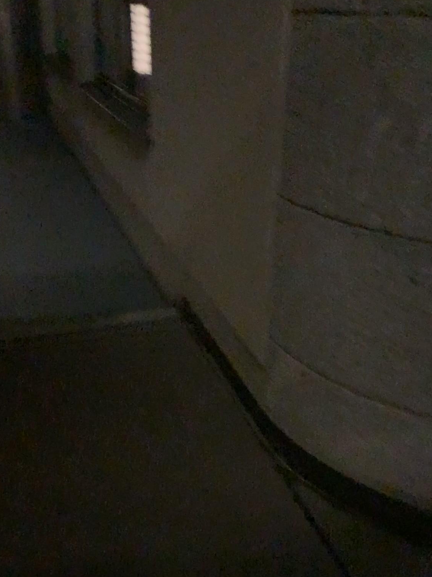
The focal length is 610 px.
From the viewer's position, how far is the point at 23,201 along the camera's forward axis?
4.98 metres

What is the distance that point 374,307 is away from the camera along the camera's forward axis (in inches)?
66.8

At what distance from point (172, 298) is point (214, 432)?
3.71 feet

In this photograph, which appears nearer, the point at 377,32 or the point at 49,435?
the point at 377,32

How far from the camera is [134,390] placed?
258cm

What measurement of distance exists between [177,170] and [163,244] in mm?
561

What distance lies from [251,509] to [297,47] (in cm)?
141

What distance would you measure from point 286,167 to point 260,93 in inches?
10.7

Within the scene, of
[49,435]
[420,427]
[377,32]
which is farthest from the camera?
[49,435]

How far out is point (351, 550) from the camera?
1800mm

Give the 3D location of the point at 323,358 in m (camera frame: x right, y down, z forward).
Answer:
(0.33, 0.22, 1.88)

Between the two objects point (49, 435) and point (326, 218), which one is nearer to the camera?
point (326, 218)

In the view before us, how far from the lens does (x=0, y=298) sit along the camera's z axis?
3.34m

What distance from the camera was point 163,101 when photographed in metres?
3.07

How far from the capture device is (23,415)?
2.41 m

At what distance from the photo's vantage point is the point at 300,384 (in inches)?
78.5

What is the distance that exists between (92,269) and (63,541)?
209cm

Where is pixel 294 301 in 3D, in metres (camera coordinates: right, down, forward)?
(0.25, 0.04, 1.93)

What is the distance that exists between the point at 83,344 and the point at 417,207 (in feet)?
6.09

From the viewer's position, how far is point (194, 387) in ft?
8.54

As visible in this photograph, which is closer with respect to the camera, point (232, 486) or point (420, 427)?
point (420, 427)

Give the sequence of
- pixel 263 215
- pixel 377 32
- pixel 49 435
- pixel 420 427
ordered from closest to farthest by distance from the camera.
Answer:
pixel 377 32, pixel 420 427, pixel 263 215, pixel 49 435

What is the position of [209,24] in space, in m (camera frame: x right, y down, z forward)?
(-0.02, -0.98, 2.30)
